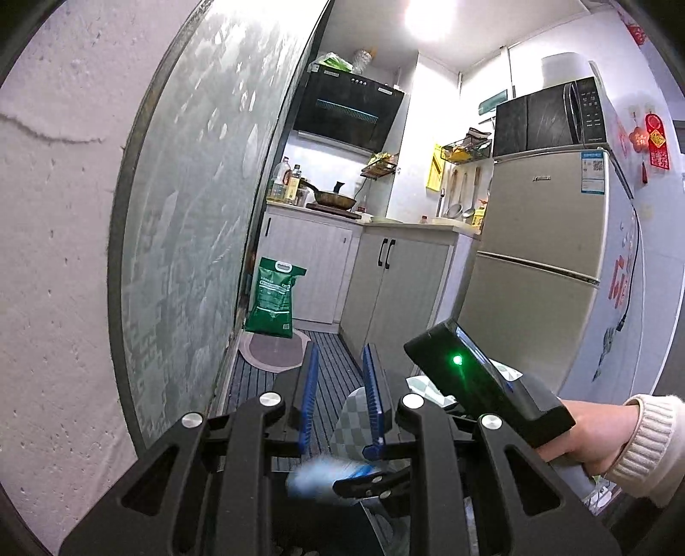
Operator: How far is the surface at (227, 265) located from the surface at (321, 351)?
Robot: 34 inches
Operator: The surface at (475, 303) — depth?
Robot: 27 inches
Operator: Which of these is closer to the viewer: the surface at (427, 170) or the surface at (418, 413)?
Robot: the surface at (418, 413)
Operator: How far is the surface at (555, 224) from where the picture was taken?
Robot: 17 inches
